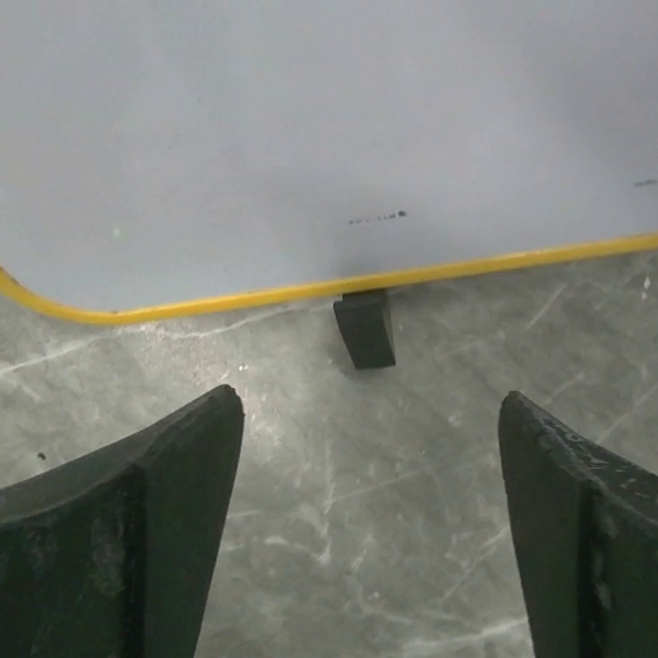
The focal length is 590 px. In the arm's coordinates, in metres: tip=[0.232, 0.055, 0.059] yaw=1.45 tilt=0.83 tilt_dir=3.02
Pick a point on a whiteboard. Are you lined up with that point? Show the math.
Whiteboard: at (177, 151)
Going straight down, the gripper lands at: (374, 373)
Error right in the picture ≈ -0.040 m
Error up in the picture ≈ 0.058 m
Picture right, in the arm's axes = (cos(yaw), sin(yaw)) = (cos(1.45), sin(1.45)) = (0.121, 0.993)
Picture up, in the arm's axes = (-sin(yaw), cos(yaw)) = (-0.993, 0.121)
Move = error right × picture right + error up × picture up = -0.040 × (0.121, 0.993) + 0.058 × (-0.993, 0.121) = (-0.062, -0.033) m
Target = tip + move = (0.232, 0.055) + (-0.062, -0.033) = (0.170, 0.022) m
Distance to move = √((-0.062)² + (-0.033)²) = 0.070 m
Lined up (within 0.02 m)? 0.070 ≥ 0.02, so no
